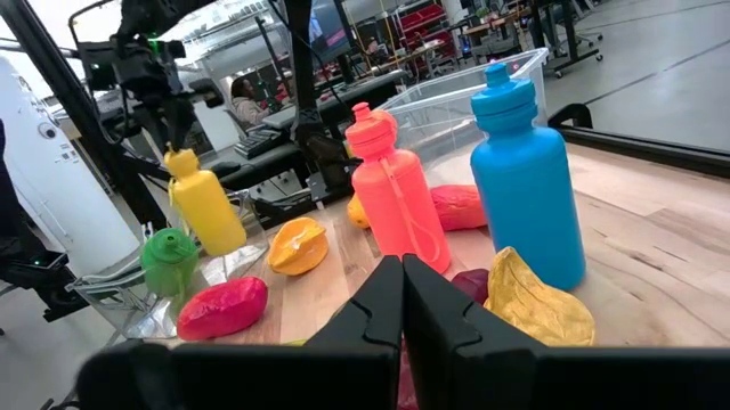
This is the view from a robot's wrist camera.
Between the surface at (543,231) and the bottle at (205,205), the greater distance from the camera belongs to the bottle at (205,205).
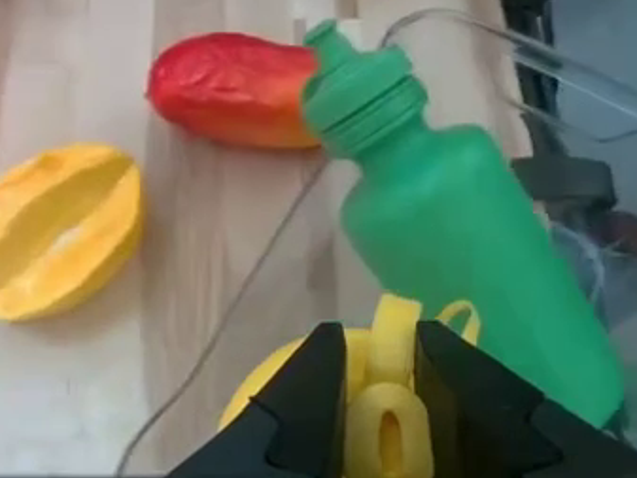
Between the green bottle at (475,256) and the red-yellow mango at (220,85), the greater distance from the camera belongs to the red-yellow mango.
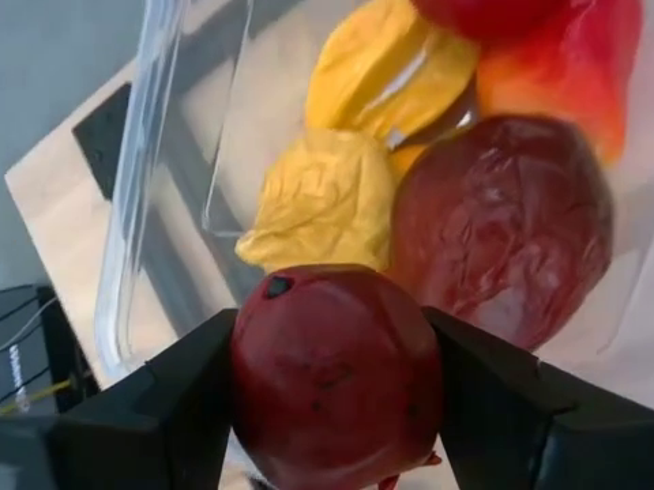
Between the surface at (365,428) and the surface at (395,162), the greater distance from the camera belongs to the surface at (395,162).
